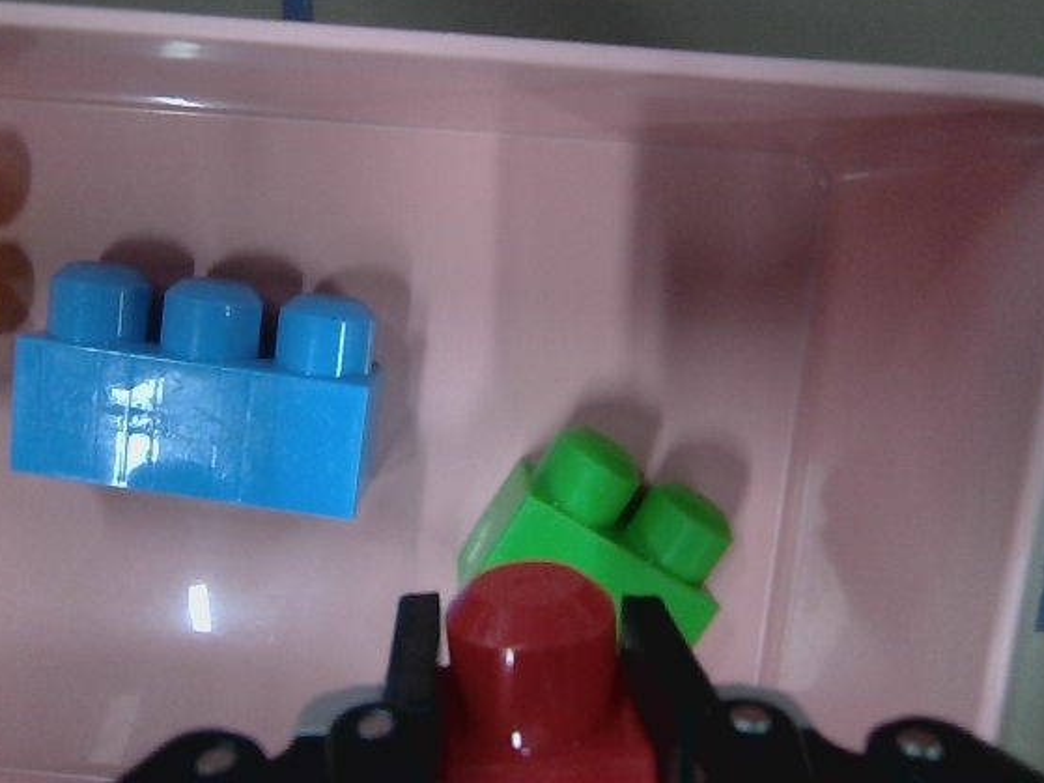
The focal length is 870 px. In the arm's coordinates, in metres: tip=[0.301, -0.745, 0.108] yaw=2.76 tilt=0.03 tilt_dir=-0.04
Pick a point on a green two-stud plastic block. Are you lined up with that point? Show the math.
Green two-stud plastic block: at (579, 511)
Where the gripper would land: (533, 649)
Gap right in the image ≈ 0.017 m
Gap up in the image ≈ 0.001 m
Image right, in the arm's axes = (cos(yaw), sin(yaw)) = (cos(2.76), sin(2.76)) = (-0.928, 0.372)
Image up, in the arm's axes = (-sin(yaw), cos(yaw)) = (-0.372, -0.928)
Move = gap right × image right + gap up × image up = 0.017 × (-0.928, 0.372) + 0.001 × (-0.372, -0.928) = (-0.016, 0.005) m
Target = tip + move = (0.301, -0.745) + (-0.016, 0.005) = (0.285, -0.740) m
Length of the move = √((-0.016)² + 0.005²) = 0.017 m
Lined up (within 0.02 m)? 0.017 < 0.02, so yes
